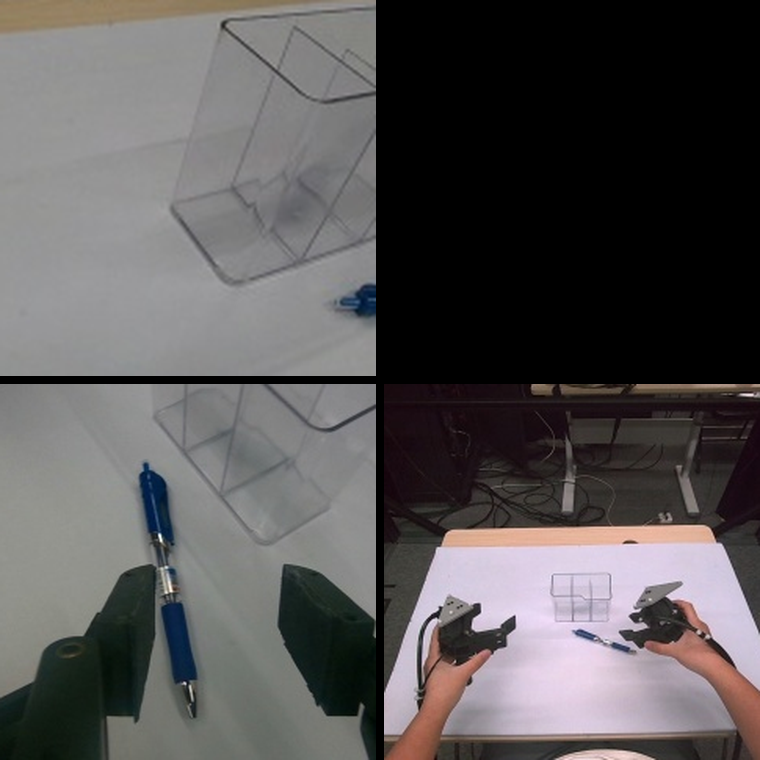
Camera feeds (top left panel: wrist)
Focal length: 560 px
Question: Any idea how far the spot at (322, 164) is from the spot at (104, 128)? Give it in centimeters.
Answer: 15.0 centimetres.

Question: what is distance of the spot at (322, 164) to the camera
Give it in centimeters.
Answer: 22.5 centimetres.

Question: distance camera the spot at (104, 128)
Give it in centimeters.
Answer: 33.3 centimetres.

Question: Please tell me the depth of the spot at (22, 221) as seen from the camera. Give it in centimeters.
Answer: 26.2 centimetres.

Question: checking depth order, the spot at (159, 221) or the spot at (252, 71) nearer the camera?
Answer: The spot at (252, 71).

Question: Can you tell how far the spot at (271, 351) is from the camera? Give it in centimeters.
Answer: 24.0 centimetres.

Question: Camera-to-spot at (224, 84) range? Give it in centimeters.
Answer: 23.4 centimetres.

